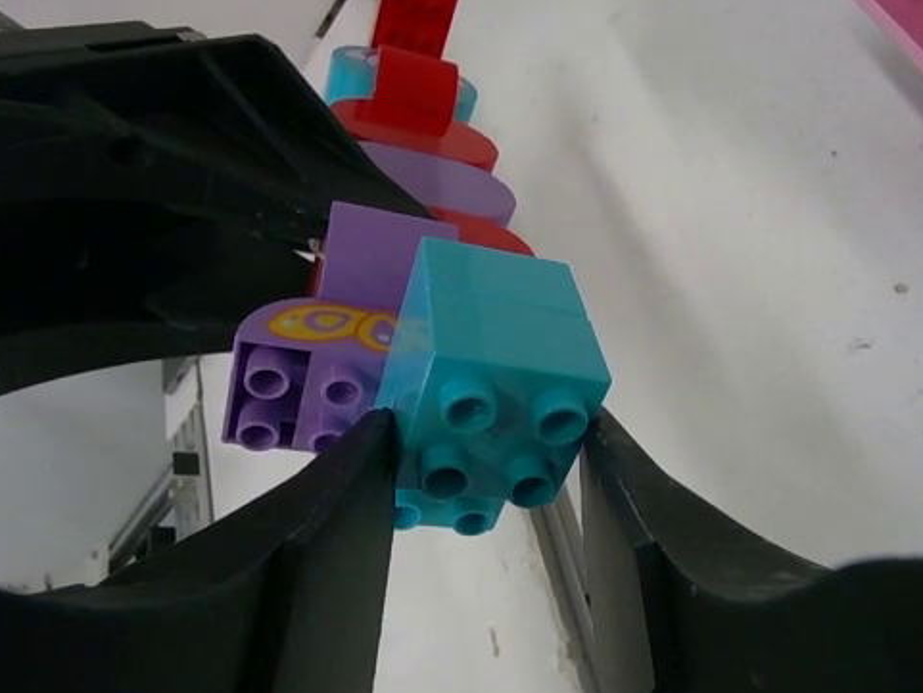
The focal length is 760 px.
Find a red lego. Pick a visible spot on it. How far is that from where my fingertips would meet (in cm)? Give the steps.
Where the fingertips would meet: at (491, 424), depth ~ 14.9 cm
Red lego: at (419, 2), depth ~ 31.9 cm
Forward = object depth - fingertip depth = 31.9 - 14.9 = 17.0 cm
Right of the fingertips ~ -3.7 cm
Down from the fingertips ~ -15.6 cm
Total distance = sqrt(forward**2 + right**2 + down**2) = sqrt(17.0**2 + (-3.7)**2 + (-15.6)**2) = 23.4 cm
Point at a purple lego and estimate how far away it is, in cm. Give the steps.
Pixel: (371, 244)
Opposite edges: (377, 308), (396, 214)
Span in the image = sqrt((396 - 377)**2 + (308 - 214)**2) = 96 px
True span ~ 2.4 cm
Depth = focal length * true span / span in the image = 760 * 2.4 / 96 = 19.0 cm
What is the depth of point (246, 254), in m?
0.23
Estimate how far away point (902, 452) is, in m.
0.29
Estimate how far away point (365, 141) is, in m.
0.25
